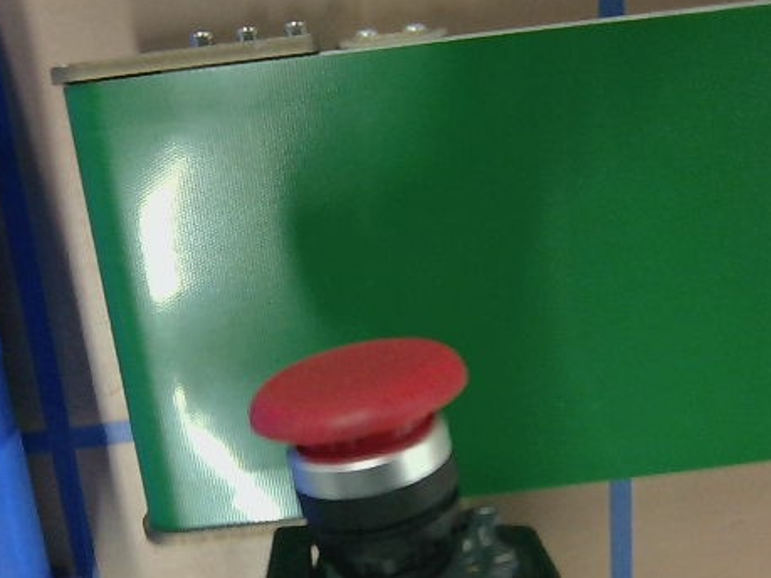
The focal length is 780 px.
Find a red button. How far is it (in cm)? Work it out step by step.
Pixel: (360, 390)
Edges: (250, 412), (465, 373)
Span in the image = sqrt((465 - 250)^2 + (412 - 373)^2) = 219 px
True span ≈ 4.0 cm
Distance from the camera = focal length * true span / span in the image = 780 * 4.0 / 219 = 14.2 cm
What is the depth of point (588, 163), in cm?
24.4
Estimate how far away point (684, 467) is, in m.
0.27
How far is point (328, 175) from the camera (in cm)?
24.2
